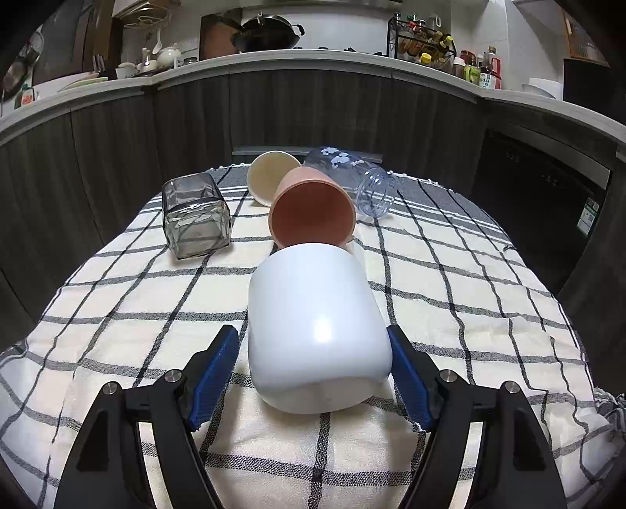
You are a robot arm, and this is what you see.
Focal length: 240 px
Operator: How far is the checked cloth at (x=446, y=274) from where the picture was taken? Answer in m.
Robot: 0.211 meters
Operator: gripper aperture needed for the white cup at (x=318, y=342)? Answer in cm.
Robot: 5.9 centimeters
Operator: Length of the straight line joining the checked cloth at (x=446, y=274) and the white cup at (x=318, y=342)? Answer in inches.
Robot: 7.3 inches
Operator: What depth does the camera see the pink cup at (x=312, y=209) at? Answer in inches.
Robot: 8.9 inches
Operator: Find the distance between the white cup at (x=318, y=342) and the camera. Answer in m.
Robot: 0.082 meters
